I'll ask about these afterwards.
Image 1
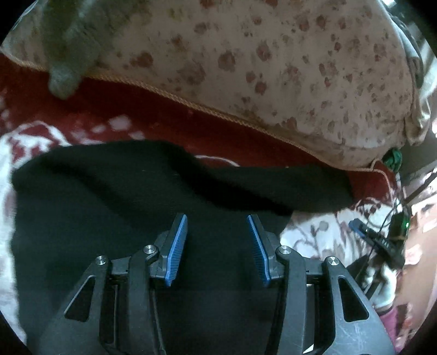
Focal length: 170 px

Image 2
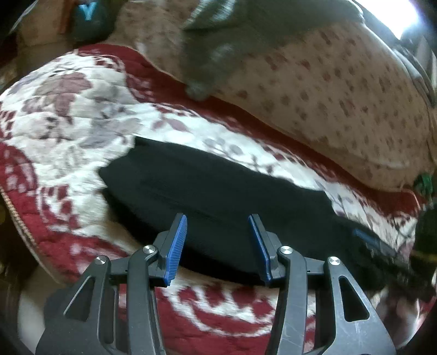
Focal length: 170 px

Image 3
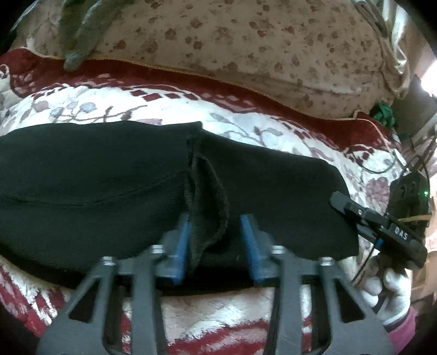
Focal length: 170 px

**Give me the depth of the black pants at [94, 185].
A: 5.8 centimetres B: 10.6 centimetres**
B

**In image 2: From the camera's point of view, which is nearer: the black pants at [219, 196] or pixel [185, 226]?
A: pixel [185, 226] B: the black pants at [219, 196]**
A

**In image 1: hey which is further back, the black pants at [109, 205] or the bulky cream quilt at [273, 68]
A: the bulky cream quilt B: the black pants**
A

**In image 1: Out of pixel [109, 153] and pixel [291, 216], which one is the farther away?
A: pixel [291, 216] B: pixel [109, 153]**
A

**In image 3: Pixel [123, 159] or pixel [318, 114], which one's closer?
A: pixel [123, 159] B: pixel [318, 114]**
A

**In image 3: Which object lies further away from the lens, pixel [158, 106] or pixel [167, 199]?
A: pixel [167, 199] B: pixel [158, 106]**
B

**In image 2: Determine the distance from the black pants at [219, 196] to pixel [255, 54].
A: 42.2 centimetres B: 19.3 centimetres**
A

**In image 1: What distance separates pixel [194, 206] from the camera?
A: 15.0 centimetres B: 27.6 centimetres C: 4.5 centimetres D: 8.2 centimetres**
A

